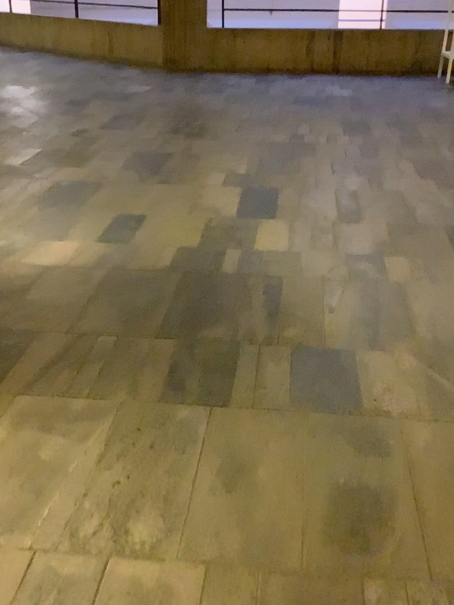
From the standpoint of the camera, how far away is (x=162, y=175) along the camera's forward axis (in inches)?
175

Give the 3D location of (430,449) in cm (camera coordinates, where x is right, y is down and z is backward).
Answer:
(51, 37, -192)

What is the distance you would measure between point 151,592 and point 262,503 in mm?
355

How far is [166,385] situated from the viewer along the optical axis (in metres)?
2.21

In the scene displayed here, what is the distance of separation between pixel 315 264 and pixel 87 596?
194cm

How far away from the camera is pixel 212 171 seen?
14.9 feet

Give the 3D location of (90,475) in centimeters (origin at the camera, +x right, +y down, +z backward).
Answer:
(-33, 41, -181)

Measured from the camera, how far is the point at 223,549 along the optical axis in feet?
5.17

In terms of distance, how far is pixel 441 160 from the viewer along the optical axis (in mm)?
4960

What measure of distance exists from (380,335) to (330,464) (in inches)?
30.2

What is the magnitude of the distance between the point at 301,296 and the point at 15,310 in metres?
1.03

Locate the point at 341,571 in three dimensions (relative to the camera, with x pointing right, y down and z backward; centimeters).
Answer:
(23, 54, -153)

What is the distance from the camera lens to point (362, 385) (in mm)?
2221

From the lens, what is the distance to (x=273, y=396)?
7.10ft

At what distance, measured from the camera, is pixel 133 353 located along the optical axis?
2.39 meters

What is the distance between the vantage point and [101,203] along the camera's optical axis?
12.8ft

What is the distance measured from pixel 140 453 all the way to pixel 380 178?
3.04m
